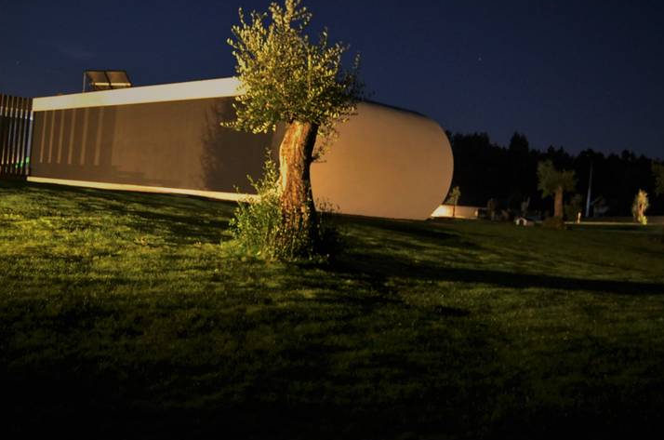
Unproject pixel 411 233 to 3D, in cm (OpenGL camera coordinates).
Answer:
(305, -54, -2655)

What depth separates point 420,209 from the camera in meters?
34.9

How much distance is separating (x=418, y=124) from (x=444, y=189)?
3.82 metres

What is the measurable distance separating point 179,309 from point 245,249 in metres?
4.89

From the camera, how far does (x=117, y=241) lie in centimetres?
1495

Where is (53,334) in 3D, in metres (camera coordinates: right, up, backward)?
(-3.56, -1.46, -8.65)

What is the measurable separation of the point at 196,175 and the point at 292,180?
17425mm

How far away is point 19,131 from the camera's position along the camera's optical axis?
44116 millimetres

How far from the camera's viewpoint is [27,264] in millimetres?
11837

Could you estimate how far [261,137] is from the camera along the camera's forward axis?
96.0ft

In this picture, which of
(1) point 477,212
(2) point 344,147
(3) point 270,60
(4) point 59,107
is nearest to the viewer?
(3) point 270,60

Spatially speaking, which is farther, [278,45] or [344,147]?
[344,147]

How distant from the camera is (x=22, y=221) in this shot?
15590 mm

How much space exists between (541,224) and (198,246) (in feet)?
124

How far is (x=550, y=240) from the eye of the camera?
33323 millimetres

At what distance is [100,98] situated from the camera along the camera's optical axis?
37.9 m

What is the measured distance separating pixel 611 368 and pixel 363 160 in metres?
21.4

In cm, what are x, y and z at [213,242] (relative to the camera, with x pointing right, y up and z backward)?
(-292, -55, -1679)

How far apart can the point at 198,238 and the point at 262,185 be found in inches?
83.3

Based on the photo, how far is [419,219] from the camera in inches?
1390

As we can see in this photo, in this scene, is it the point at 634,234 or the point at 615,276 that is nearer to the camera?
the point at 615,276

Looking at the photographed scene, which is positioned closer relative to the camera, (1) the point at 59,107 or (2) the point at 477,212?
(1) the point at 59,107

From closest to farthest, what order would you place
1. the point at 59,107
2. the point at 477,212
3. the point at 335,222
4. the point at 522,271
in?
the point at 522,271, the point at 335,222, the point at 59,107, the point at 477,212
